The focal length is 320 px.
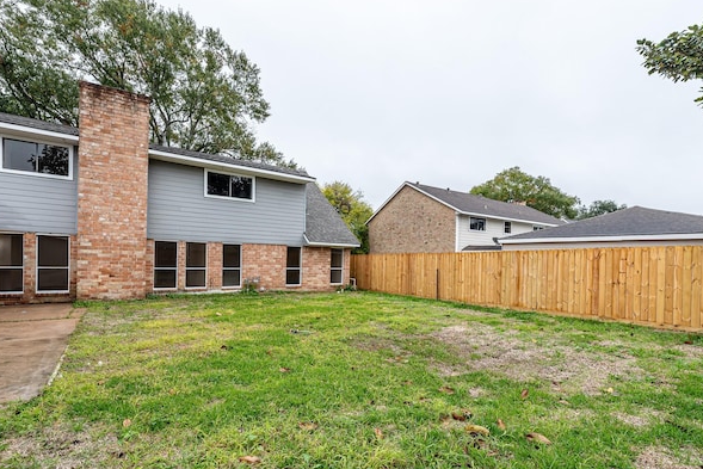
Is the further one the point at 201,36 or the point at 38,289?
the point at 201,36

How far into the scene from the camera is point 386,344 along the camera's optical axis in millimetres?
5451

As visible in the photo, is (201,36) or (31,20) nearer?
(31,20)

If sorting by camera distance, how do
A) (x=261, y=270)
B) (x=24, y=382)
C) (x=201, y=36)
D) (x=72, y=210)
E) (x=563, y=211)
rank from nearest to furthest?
(x=24, y=382) < (x=72, y=210) < (x=261, y=270) < (x=201, y=36) < (x=563, y=211)

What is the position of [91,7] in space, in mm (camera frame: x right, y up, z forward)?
(-13032, 11334, 15994)

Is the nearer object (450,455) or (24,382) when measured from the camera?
(450,455)

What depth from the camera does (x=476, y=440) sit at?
2.53m

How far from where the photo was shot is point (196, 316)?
735 cm

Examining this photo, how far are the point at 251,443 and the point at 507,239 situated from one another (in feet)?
53.2

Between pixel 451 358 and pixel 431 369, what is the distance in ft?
2.24

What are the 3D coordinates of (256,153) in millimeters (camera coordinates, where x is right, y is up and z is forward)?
(-6524, 5513, 21826)

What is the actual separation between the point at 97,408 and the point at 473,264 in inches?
416

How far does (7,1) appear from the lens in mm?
14465

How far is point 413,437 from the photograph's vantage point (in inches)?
100

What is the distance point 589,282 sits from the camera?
8414 millimetres

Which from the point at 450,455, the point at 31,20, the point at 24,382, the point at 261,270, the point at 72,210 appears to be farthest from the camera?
the point at 31,20

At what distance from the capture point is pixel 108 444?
7.73 ft

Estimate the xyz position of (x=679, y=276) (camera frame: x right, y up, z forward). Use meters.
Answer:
(7.18, -0.92, 7.10)

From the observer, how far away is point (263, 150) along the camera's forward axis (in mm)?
22240

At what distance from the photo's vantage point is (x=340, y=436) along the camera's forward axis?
2.54m

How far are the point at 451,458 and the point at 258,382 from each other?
2.15m

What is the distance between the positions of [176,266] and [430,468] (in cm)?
1115

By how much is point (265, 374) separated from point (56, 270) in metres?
9.49
